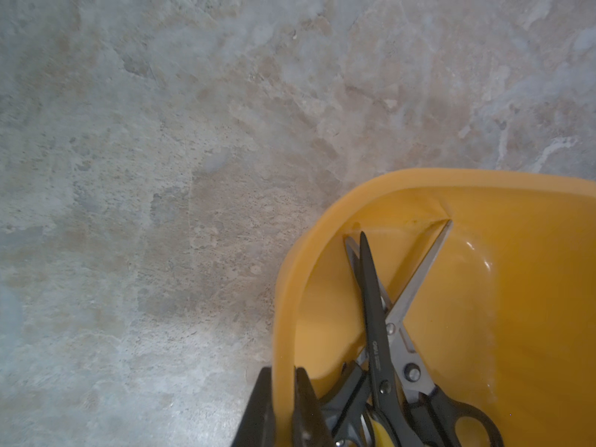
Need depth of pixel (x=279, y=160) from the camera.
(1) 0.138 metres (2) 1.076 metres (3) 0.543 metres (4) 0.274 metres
1
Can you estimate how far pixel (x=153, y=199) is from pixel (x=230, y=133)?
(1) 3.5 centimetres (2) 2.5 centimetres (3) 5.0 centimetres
3
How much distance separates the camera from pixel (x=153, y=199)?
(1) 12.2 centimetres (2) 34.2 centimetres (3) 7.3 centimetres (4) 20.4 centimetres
1
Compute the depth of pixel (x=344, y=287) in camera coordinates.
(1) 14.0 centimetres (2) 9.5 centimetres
1
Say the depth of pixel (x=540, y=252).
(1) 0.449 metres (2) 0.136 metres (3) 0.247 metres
2
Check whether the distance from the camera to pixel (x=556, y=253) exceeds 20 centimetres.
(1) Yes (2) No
2
